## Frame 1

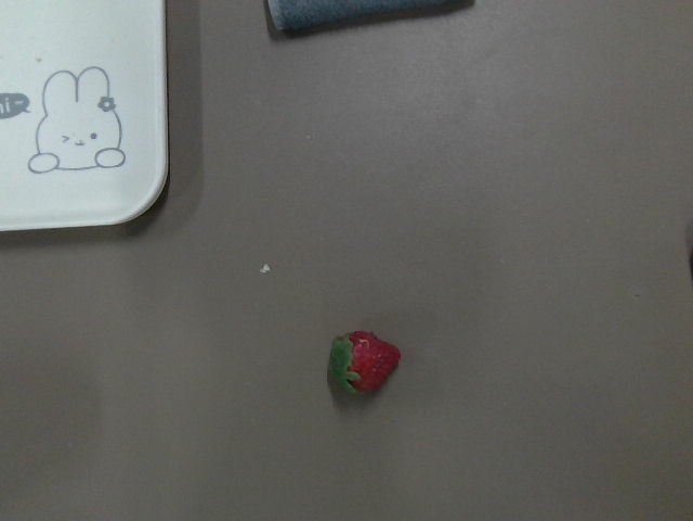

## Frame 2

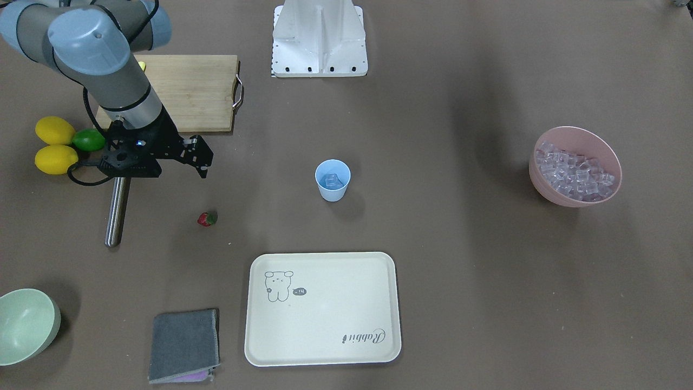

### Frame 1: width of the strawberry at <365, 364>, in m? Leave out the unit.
0.033

